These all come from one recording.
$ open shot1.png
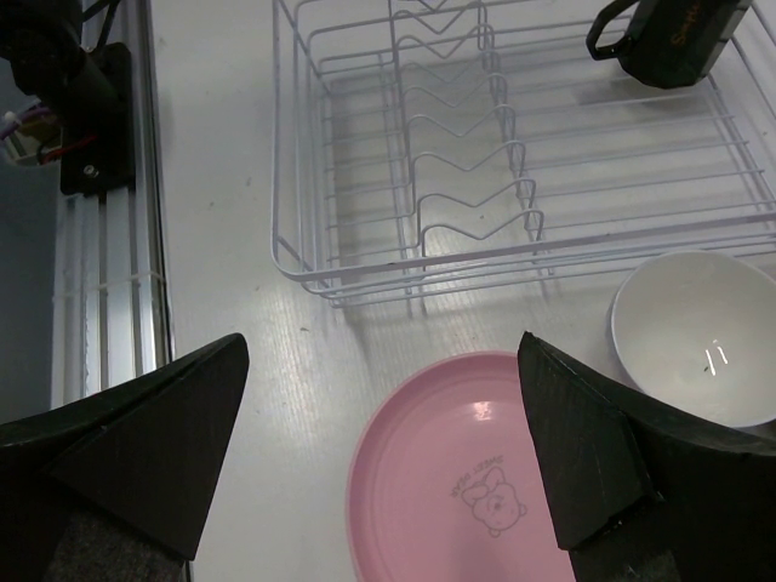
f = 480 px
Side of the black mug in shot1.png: right.
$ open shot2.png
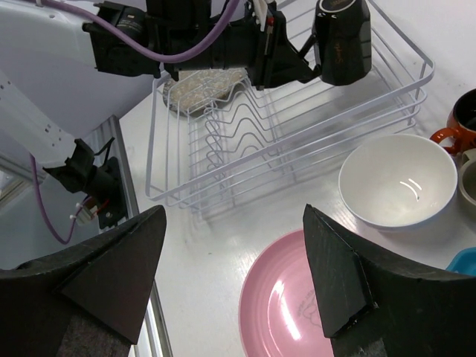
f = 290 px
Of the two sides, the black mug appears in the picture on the right.
